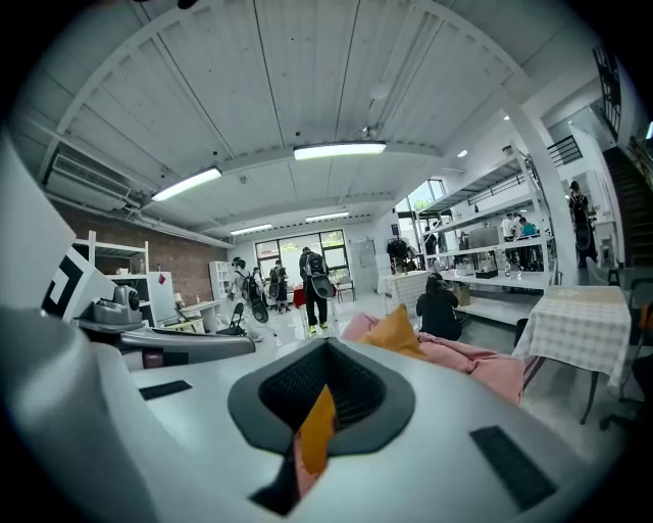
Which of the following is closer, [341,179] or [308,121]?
[308,121]

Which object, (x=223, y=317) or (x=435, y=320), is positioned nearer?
(x=435, y=320)

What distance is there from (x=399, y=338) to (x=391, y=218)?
508.7 centimetres

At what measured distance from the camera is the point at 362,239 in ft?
15.411

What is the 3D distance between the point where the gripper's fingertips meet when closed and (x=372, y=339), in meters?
0.277

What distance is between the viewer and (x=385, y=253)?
4.707 m

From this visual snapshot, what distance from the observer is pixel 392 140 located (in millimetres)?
1897

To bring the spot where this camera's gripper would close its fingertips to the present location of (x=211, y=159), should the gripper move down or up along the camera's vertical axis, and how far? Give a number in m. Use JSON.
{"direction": "up", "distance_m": 1.481}

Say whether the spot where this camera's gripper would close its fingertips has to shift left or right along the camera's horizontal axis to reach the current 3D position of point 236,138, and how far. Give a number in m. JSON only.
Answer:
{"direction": "left", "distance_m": 1.124}

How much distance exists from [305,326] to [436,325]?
2300 millimetres

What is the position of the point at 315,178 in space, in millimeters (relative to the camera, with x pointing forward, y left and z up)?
(2717, 238, 1599)

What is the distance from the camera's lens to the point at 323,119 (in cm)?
143.8

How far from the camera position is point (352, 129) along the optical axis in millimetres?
1643

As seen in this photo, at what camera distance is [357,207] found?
420.7cm

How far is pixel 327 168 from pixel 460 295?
293.8 centimetres

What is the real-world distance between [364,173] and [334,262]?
2.648 meters

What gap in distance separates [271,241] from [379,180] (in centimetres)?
342.6

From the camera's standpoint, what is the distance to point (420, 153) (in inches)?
77.90

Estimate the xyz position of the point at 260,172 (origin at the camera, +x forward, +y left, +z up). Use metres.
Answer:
(2.225, 1.117, 1.494)

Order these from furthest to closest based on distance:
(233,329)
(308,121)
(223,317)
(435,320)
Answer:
(223,317), (233,329), (308,121), (435,320)

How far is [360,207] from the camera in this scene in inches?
166.83

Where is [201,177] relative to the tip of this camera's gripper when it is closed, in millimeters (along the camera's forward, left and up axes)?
(1345, 1564, 1110)

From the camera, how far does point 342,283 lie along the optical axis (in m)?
4.462

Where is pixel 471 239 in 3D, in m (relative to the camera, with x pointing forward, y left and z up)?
(1.565, -1.859, 0.297)

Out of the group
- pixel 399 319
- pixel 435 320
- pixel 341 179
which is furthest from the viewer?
pixel 341 179

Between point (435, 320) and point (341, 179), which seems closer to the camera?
point (435, 320)

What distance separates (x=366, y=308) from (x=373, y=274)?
159.5 centimetres
